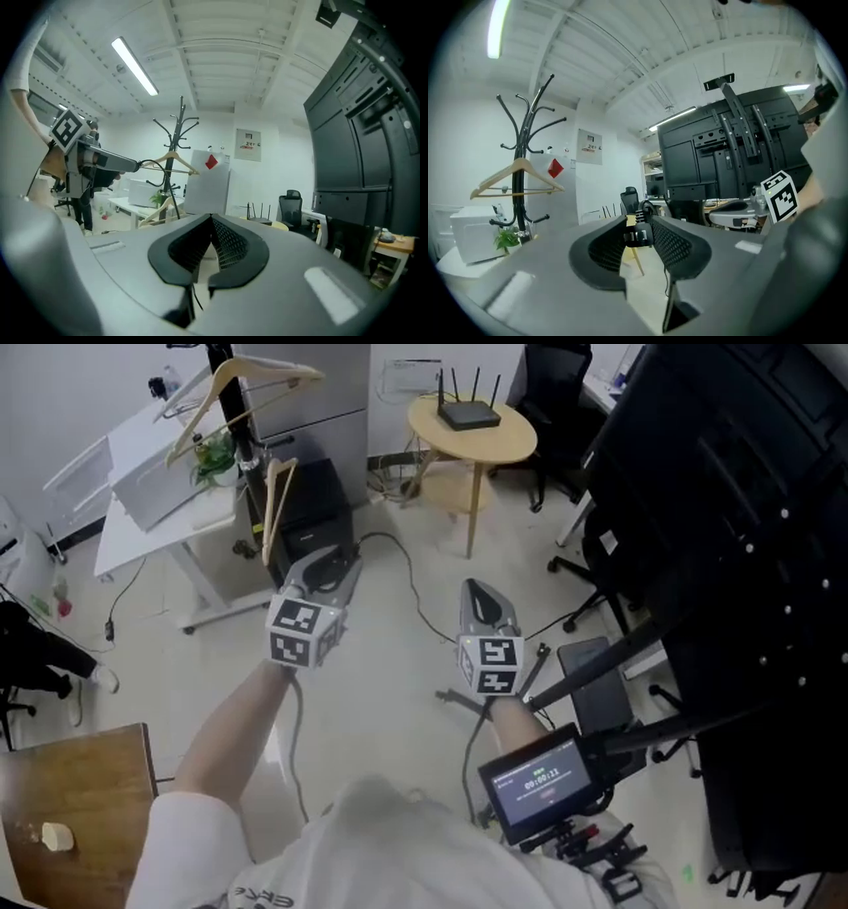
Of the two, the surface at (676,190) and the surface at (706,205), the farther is the surface at (706,205).
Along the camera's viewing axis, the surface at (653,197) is 2.4 meters out.
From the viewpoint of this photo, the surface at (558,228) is 0.7 meters away.
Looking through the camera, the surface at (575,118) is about 1.5 meters away.
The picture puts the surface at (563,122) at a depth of 1.4 meters.
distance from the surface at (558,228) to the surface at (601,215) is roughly 0.8 meters
